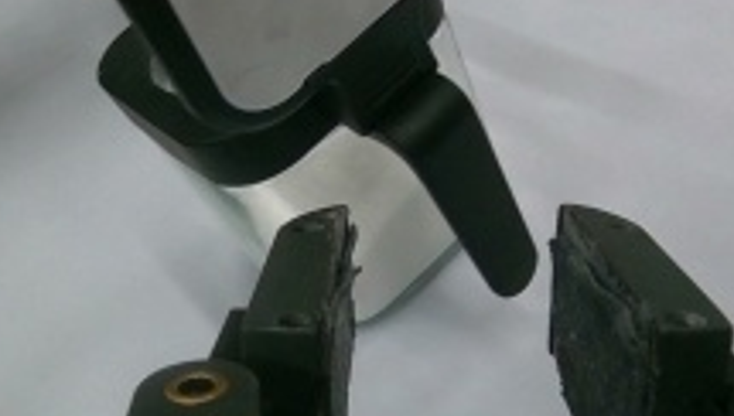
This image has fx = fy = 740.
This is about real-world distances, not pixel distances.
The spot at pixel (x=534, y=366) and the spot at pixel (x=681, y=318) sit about 11.4 cm from each other.
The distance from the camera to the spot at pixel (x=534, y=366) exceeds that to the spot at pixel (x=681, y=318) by 11.0 cm.
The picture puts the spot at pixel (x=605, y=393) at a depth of 8.3 cm.
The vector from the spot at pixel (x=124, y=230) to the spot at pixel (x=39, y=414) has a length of 7.3 cm.
